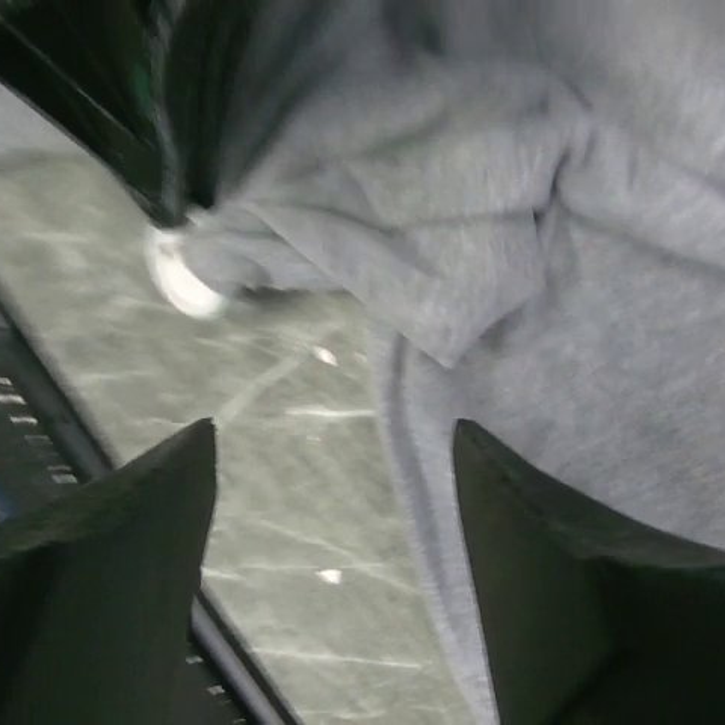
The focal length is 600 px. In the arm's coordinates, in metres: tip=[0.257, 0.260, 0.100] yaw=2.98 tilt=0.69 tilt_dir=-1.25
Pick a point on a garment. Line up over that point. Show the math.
Garment: pixel (562, 197)
Spot straight below the gripper: (423, 350)
Error right in the image ≈ 0.046 m
Error up in the image ≈ 0.056 m
Image right, in the arm's axes = (cos(yaw), sin(yaw)) = (cos(2.98), sin(2.98)) = (-0.987, 0.161)
Image up, in the arm's axes = (-sin(yaw), cos(yaw)) = (-0.161, -0.987)
Move = error right × image right + error up × image up = 0.046 × (-0.987, 0.161) + 0.056 × (-0.161, -0.987) = (-0.054, -0.048) m
Goal = tip + move = (0.257, 0.260) + (-0.054, -0.048) = (0.203, 0.212) m
Length of the move = √((-0.054)² + (-0.048)²) = 0.072 m
Lined up already (within 0.02 m)? 0.072 ≥ 0.02, so no
